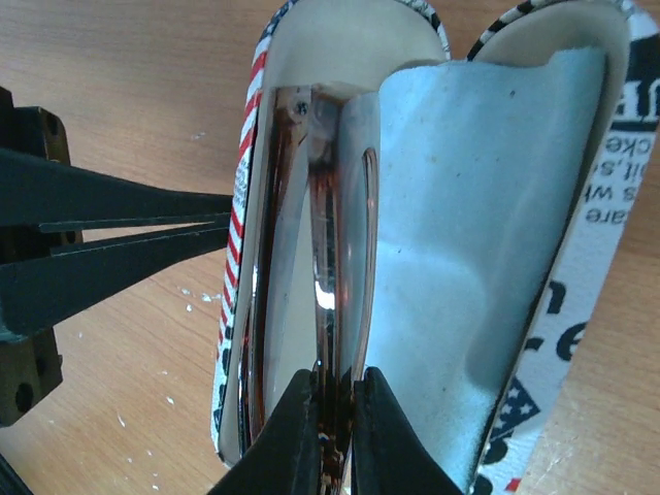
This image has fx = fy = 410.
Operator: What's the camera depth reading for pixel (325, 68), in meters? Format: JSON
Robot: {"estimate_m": 0.105}
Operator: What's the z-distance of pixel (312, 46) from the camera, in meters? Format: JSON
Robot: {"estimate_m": 0.100}
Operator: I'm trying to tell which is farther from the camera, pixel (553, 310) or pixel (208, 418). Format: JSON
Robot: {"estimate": "pixel (208, 418)"}
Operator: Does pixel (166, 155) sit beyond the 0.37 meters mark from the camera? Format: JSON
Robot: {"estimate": false}
